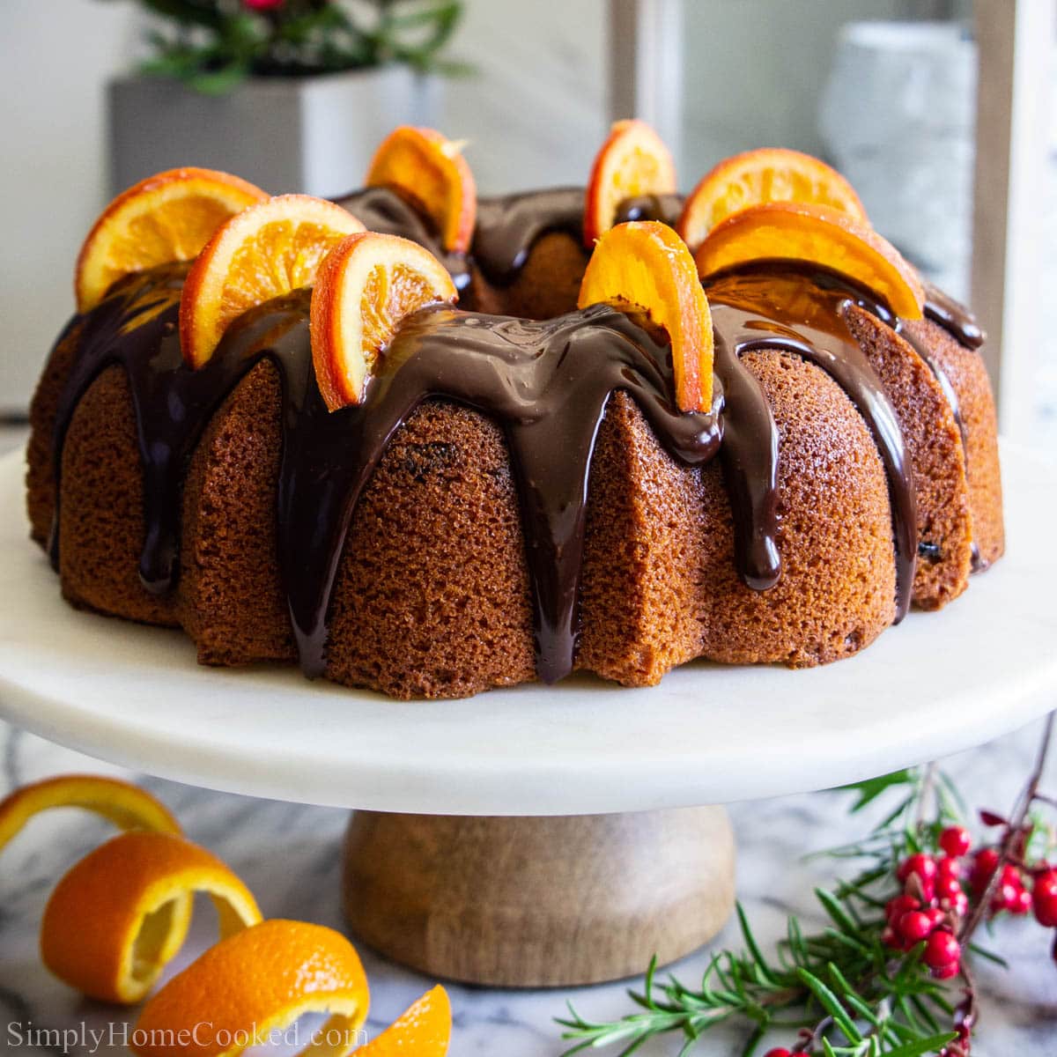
Prompt: From the image, estimate how long the wooden cake stand base at x=538, y=893 really is. Give it in inches.
Response: The overall length of the wooden cake stand base at x=538, y=893 works out to 4.1 inches.

Prompt: For the green leaf at x=875, y=787 and the chocolate glaze at x=496, y=385, which is farther from the camera?
Response: Measured from the camera, the farther of the green leaf at x=875, y=787 and the chocolate glaze at x=496, y=385 is the green leaf.

Prompt: What's the span of the bundt cake at x=508, y=425 along its longest direction (inches)?
Response: The actual length of the bundt cake at x=508, y=425 is close to 9.3 inches.

Prompt: Compute the depth of the wooden cake stand base at x=538, y=893 in camera coordinates. Give it in inches.
Response: Relative to the camera, the wooden cake stand base at x=538, y=893 sits at a depth of 22.4 inches.

Prompt: What is the longest dimension of the chocolate glaze at x=496, y=385 (inches)?
Response: The longest visible dimension of the chocolate glaze at x=496, y=385 is 8.9 inches.

